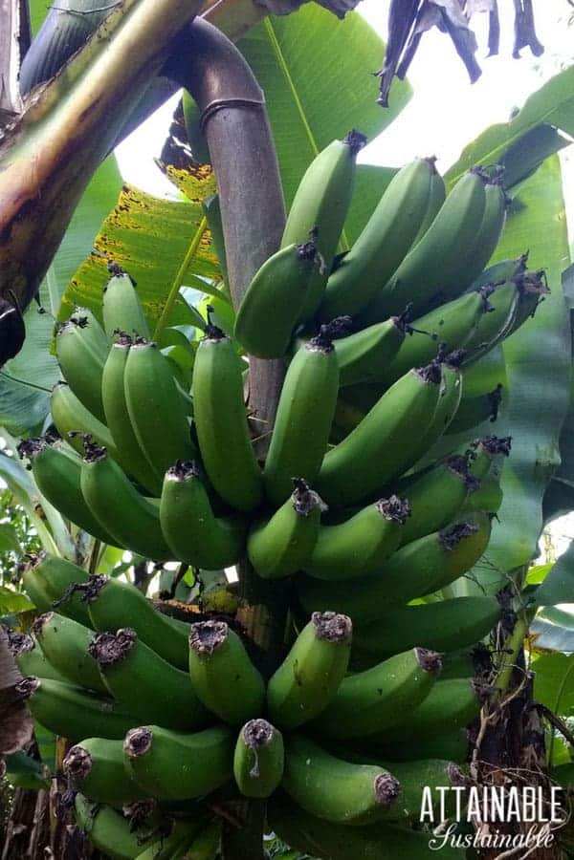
Does the green banana at (323, 209) have a width larger than 2 centimetres?
A: Yes
B: No
A: Yes
From the camera, how far is the unripe banana fruit at (225, 422)?
A: 8.3 centimetres
B: 37.9 centimetres
C: 81.3 centimetres
D: 17.7 centimetres
C: 81.3 centimetres
how far is the unripe banana fruit at (225, 422) from the green banana at (323, 209) in real life
A: 20.0 centimetres
B: 12.7 centimetres
A: 20.0 centimetres
